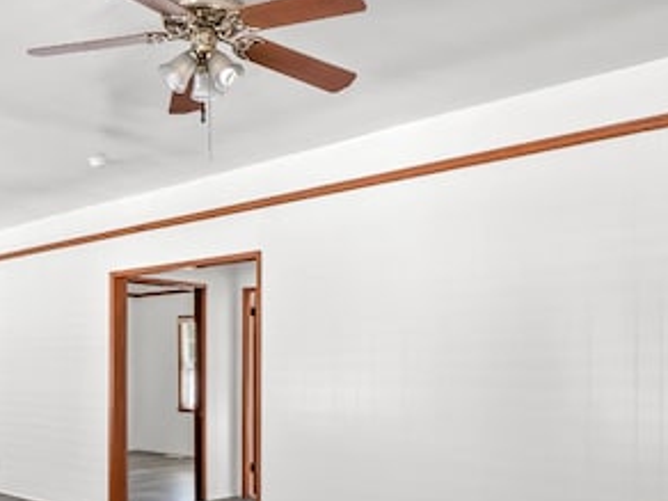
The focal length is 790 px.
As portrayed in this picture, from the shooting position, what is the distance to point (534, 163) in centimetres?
447

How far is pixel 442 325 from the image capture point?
15.2 feet

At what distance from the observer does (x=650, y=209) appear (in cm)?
408

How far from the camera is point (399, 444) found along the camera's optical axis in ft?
15.5

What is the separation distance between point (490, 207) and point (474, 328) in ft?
2.18

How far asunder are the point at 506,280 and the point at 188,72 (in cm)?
224

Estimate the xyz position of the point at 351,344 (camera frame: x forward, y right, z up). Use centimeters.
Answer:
(503, 10, -60)

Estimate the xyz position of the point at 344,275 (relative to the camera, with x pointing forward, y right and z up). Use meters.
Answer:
(5.11, 0.05, -0.17)

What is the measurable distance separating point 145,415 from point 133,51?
8.72m

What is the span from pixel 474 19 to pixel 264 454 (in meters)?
3.14

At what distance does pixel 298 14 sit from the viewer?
276 centimetres

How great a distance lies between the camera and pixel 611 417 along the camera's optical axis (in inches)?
159

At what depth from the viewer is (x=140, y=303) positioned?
1156 centimetres

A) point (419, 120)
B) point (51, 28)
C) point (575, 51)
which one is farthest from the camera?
point (419, 120)

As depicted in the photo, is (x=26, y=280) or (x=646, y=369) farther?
(x=26, y=280)

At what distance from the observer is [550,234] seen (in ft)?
14.3

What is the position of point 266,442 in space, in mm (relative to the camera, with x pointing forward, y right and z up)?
(5358, -468, -1337)

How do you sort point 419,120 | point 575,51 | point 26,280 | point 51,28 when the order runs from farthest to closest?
1. point 26,280
2. point 419,120
3. point 575,51
4. point 51,28

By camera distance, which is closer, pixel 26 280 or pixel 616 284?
pixel 616 284

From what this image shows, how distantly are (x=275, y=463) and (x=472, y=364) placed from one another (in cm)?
162

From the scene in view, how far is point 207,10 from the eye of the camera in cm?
287

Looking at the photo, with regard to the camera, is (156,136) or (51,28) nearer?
(51,28)

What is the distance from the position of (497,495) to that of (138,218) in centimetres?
371
